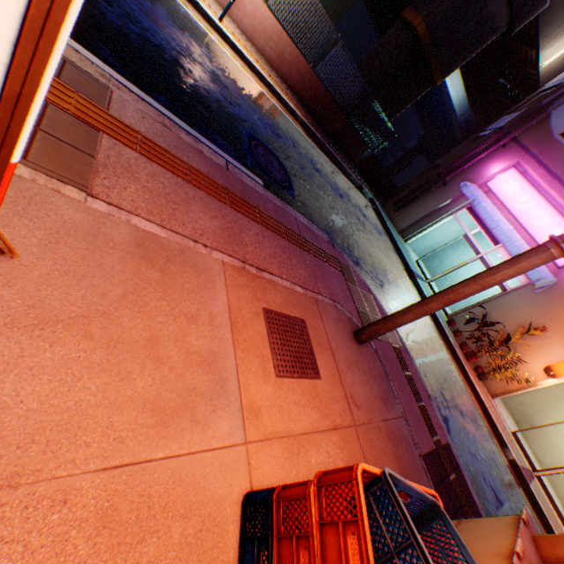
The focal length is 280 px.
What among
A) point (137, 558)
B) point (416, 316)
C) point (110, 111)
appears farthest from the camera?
point (416, 316)

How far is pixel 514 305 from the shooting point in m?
10.7

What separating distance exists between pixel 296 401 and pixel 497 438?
31.5 feet

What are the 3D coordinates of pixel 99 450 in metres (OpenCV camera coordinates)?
(-0.81, 0.75, 1.26)

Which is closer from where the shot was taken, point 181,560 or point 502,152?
point 181,560

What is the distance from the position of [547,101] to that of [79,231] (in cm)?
1666

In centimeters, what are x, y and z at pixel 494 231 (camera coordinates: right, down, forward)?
(827, -195, 1106)

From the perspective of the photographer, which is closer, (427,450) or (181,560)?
(181,560)

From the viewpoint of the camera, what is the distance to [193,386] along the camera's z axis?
69.4 inches

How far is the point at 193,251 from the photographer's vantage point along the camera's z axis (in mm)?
2369

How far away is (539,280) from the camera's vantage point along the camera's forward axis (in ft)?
32.0

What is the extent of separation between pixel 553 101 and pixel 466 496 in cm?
1517

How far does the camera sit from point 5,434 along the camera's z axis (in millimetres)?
1077

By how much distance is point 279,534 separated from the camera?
1377 millimetres

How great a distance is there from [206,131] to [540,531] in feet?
38.8

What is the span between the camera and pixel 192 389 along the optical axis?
1.75 metres

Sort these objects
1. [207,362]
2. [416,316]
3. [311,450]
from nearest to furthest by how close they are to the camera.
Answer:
[207,362] → [311,450] → [416,316]

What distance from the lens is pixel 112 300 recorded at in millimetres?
1645

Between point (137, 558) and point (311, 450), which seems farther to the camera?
point (311, 450)

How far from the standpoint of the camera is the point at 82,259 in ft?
5.35

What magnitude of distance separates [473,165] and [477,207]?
2.55m

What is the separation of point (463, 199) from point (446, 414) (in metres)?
10.6

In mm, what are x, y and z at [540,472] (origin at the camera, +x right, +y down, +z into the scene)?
(8372, 6166, 9198)
